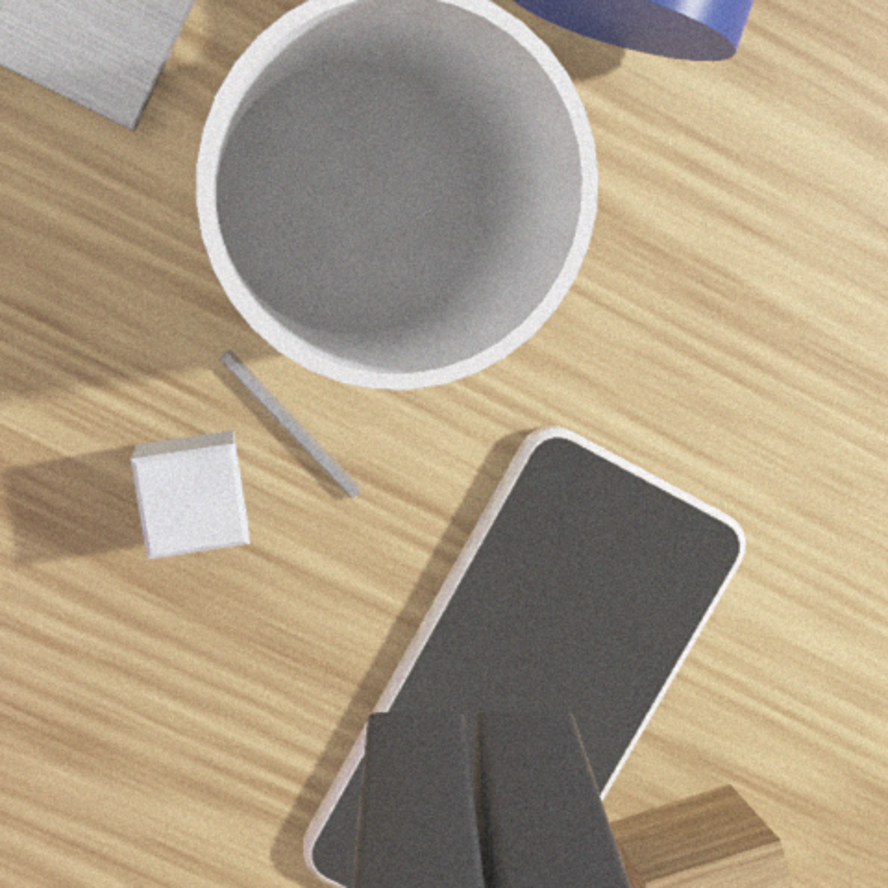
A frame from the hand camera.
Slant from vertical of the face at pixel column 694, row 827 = 0°
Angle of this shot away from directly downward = 13°
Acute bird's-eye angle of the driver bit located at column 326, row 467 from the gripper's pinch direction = 48°
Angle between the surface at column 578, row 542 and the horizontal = 0°
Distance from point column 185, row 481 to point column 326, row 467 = 4.4 cm
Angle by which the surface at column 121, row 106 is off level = 0°
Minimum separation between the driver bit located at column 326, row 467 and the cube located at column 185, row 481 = 1.0 cm
